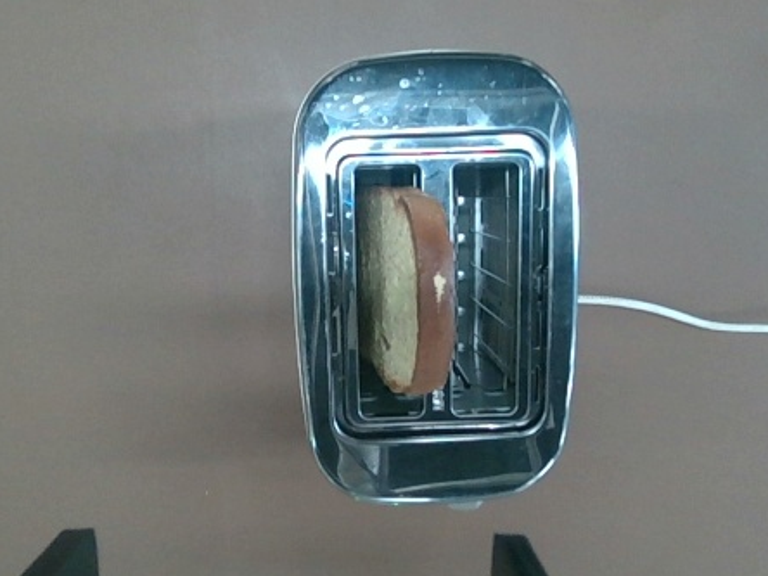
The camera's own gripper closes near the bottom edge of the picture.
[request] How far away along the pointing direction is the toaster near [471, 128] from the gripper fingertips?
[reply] 19.7 cm
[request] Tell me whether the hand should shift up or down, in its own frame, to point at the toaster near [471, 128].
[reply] up
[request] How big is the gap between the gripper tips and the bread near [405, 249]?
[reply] 18.2 cm
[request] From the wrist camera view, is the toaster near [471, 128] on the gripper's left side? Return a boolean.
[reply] false
